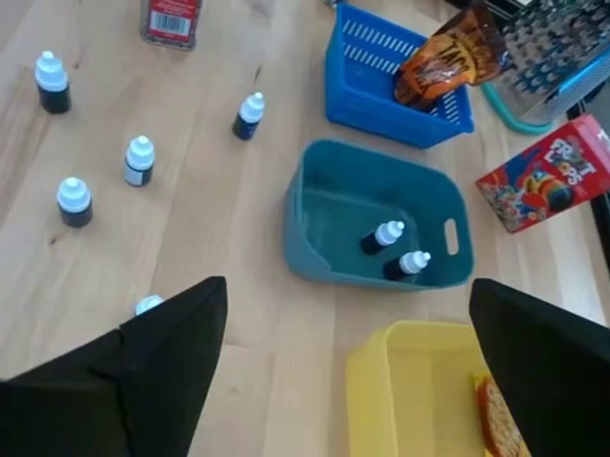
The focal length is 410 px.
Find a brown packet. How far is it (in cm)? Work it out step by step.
Position in the image: (461, 57)
Edges: (395, 83), (499, 32)
Span in pixels = √((499 − 395)² + (83 − 32)²) = 116 px
Real span ≈ 11.2 cm
Depth = focal length × real span ÷ span in pixels = 410 × 11.2 ÷ 116 = 39.6 cm
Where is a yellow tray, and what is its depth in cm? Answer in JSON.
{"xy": [413, 419], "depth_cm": 32.4}
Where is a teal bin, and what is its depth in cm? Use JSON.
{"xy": [357, 188], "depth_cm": 37.3}
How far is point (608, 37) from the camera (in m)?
0.447
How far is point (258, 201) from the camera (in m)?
0.342
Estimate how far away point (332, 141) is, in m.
0.320
